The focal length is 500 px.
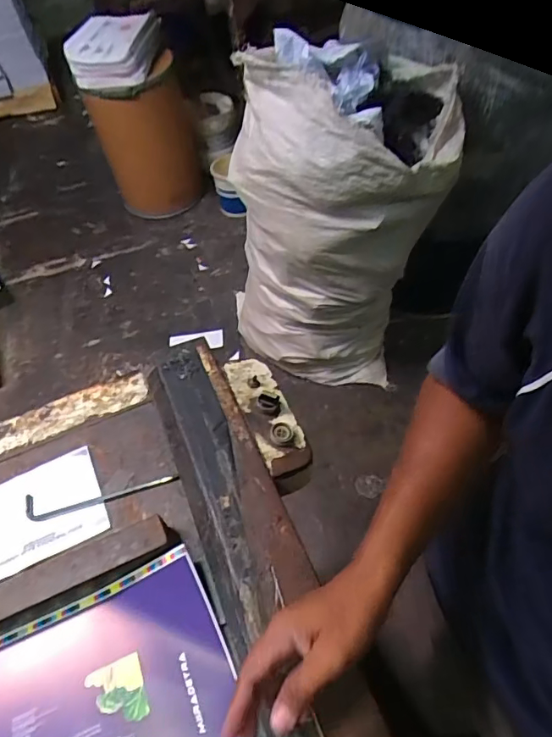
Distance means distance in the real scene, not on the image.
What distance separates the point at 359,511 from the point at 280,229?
75.4cm

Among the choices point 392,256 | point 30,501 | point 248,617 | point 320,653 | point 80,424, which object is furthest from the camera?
point 392,256

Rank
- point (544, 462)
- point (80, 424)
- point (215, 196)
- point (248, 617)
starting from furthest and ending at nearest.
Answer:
point (215, 196) > point (80, 424) > point (248, 617) > point (544, 462)

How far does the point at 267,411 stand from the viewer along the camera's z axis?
0.633 meters

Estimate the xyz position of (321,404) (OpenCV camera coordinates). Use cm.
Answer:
(14.3, 11.4, 157.7)

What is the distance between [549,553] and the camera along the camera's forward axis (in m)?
0.373

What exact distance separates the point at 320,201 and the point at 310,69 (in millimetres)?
269

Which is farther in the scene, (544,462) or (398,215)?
(398,215)

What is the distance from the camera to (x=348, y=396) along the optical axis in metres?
1.575

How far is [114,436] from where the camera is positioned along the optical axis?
64.9 centimetres

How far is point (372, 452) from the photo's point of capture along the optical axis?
57.22 inches

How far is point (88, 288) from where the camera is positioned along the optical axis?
198.9 centimetres

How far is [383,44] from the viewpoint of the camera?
109.5 cm

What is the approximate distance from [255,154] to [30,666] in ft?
3.120

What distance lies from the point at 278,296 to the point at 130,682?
1025 mm

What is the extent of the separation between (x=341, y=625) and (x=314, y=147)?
2.776 ft

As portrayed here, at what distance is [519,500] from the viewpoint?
0.388m

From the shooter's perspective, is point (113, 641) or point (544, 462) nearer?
point (544, 462)

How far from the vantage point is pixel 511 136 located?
1155mm

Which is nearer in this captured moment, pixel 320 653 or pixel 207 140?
pixel 320 653

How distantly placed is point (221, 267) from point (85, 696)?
1.638 metres

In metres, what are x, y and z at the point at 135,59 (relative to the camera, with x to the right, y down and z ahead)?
(-0.489, -1.078, 1.739)

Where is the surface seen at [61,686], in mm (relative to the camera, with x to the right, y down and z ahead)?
(-208, 308, 483)
